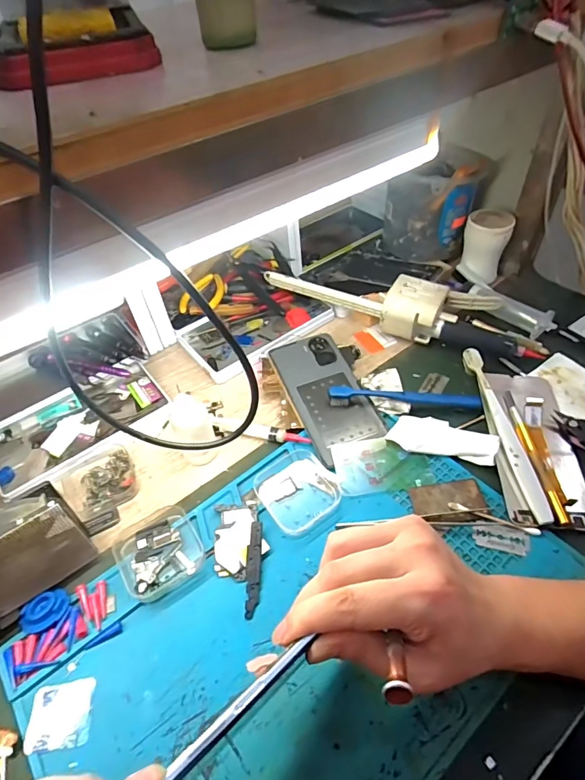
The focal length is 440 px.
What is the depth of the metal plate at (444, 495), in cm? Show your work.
Edges: (413, 509), (484, 498)
Actual span across the line of sight: about 6.2 cm
Span in the image = sqrt((484 - 413)^2 + (509 - 498)^2) = 72 px
Distance from the camera = focal length * actual span / span in the image = 440 * 6.2 / 72 = 37.9 cm
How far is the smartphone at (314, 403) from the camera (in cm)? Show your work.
Edges: (291, 343), (351, 442)
Actual span across the line of sight: about 12.2 cm
Span in the image = sqrt((351 - 291)^2 + (442 - 343)^2) = 116 px
Distance from the camera = focal length * actual span / span in the image = 440 * 12.2 / 116 = 46.3 cm
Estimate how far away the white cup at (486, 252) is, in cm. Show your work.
Edges: (495, 210), (474, 283)
Actual span across the line of sight: about 9.6 cm
Span in the image = sqrt((495 - 474)^2 + (283 - 210)^2) = 76 px
Distance from the camera = focal length * actual span / span in the image = 440 * 9.6 / 76 = 55.6 cm
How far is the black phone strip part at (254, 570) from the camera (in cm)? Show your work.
Edges: (255, 520), (251, 619)
Actual span across the line of sight: about 7.8 cm
Span in the image = sqrt((255 - 251)^2 + (619 - 520)^2) = 99 px
Distance from the camera = focal length * actual span / span in the image = 440 * 7.8 / 99 = 34.7 cm
